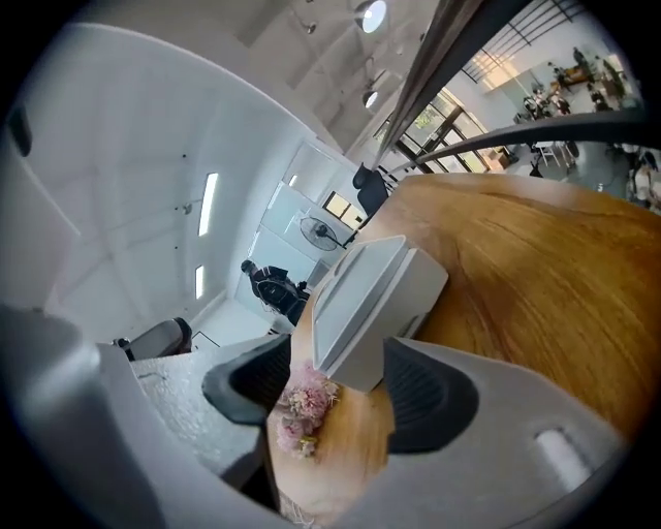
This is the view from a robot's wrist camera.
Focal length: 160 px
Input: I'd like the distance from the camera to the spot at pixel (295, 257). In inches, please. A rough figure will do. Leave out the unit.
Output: 141
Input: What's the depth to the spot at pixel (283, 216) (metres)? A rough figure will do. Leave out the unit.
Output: 3.18
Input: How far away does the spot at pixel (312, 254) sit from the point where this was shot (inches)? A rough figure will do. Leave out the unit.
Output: 135
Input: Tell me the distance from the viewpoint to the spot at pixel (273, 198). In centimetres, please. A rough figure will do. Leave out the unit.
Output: 305
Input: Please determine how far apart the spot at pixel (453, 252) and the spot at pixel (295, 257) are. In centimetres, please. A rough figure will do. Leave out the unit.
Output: 355
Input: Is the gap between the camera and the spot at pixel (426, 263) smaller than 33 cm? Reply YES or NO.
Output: YES
